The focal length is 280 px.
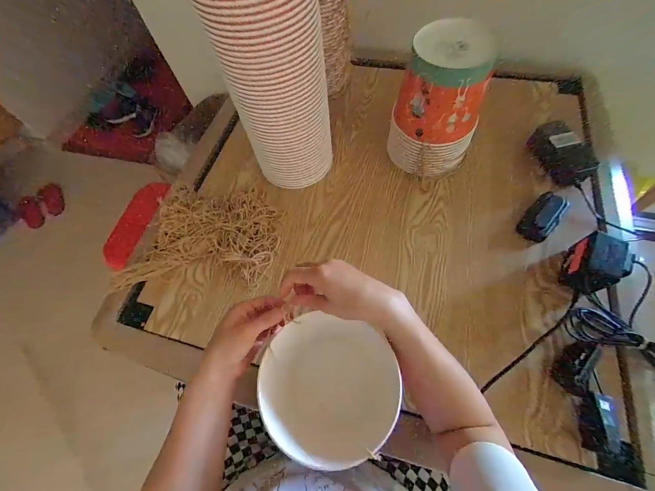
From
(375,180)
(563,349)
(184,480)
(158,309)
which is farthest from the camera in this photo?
(375,180)

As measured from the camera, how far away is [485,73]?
1.349ft

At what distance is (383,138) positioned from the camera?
654mm

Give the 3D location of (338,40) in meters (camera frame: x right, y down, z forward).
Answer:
(0.025, -0.466, 0.632)

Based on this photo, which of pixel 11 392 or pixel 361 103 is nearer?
pixel 11 392

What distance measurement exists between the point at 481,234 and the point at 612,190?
1.009 feet

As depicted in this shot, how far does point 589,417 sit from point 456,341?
0.181 metres

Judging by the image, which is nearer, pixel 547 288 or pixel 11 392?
pixel 547 288

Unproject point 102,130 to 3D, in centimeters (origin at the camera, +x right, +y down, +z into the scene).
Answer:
(-47.1, -24.0, 58.2)

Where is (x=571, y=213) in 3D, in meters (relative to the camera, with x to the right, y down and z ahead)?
(0.438, -0.057, 0.500)

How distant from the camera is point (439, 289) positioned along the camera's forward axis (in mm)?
485

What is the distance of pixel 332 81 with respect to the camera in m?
0.693

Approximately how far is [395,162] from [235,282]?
1.368 ft

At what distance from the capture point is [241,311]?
352mm

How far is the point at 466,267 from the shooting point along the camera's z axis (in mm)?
497

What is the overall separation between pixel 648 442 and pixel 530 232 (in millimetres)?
325

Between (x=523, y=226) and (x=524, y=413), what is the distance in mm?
312

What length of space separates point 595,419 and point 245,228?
599mm

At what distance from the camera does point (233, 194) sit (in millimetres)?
578

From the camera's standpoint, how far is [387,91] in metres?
0.736

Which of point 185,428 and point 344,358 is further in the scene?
point 344,358

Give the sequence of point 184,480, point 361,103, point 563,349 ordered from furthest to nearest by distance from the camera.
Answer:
1. point 361,103
2. point 563,349
3. point 184,480

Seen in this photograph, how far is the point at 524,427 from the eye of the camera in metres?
0.396
